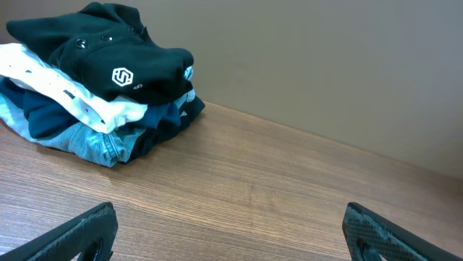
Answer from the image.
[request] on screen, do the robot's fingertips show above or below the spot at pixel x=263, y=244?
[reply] above
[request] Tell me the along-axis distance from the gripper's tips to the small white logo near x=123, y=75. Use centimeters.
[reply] 20.0
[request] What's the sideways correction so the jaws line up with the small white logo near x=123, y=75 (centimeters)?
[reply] left by 12.5
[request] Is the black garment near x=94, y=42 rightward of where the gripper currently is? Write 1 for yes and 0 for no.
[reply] 0
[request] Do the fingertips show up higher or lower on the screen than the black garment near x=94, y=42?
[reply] lower
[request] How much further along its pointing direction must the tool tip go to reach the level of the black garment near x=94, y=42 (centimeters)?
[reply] 22.3
